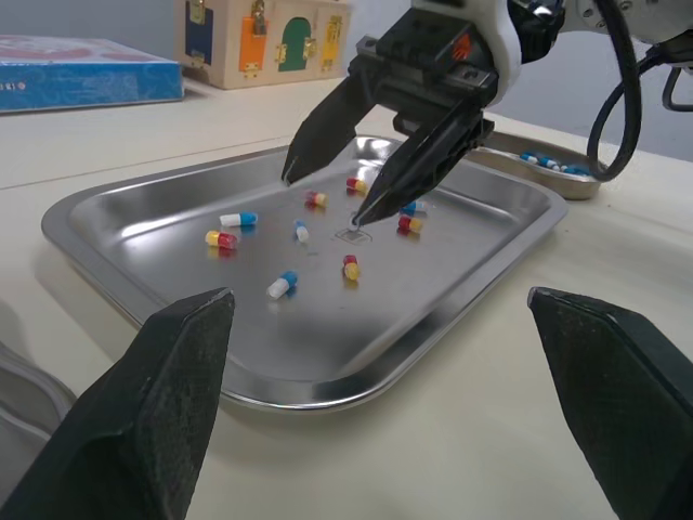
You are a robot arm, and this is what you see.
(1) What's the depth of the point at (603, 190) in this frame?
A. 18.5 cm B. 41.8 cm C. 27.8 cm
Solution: B
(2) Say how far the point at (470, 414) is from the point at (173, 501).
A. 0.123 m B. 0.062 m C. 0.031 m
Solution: A
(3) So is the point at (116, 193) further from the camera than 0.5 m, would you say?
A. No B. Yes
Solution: A
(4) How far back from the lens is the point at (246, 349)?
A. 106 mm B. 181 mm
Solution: B
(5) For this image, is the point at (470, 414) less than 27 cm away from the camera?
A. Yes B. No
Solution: A
